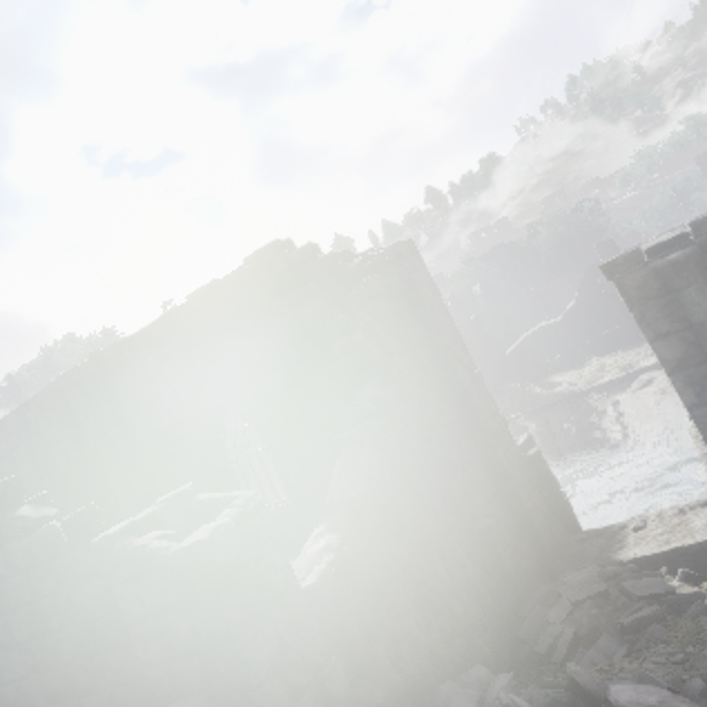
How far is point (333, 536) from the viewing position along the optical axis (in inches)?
403

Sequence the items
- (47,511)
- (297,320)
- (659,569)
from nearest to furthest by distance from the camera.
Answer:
(47,511), (659,569), (297,320)

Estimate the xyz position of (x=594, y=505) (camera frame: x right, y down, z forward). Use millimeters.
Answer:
(9238, 6062, 31827)

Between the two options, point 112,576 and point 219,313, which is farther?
point 219,313

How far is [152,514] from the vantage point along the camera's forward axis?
8.04 meters

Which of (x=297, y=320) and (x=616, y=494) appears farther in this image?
(x=616, y=494)

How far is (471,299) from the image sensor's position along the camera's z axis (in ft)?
217

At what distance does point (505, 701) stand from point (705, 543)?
6.30m

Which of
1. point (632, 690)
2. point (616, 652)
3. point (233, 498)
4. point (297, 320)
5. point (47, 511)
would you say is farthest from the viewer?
point (297, 320)

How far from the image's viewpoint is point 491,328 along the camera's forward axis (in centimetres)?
6043

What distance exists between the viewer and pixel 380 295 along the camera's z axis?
14.9 m

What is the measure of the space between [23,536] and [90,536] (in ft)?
2.74

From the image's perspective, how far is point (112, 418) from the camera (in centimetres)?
1970

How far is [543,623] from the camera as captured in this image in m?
13.0

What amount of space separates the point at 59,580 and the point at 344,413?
19.7ft

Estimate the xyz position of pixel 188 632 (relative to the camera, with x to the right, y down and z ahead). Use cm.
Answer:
(-169, 277, 706)

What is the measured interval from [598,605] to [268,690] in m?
7.52

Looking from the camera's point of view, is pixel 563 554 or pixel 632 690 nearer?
pixel 632 690

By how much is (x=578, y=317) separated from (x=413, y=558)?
150 feet

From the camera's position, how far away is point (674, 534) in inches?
586

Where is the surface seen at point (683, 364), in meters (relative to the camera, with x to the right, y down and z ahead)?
(5.28, 0.15, 13.31)

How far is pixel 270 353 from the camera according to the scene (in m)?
17.7

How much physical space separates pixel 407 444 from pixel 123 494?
33.6ft
